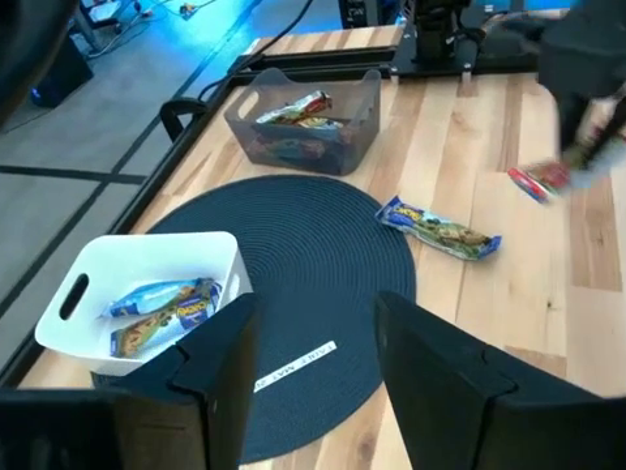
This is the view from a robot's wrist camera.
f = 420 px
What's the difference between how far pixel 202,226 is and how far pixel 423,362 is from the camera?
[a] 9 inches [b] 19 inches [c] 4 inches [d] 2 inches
b
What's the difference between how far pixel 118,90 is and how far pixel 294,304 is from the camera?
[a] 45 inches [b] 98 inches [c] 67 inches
b
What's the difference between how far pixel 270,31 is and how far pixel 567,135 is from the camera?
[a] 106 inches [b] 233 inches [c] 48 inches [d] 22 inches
a
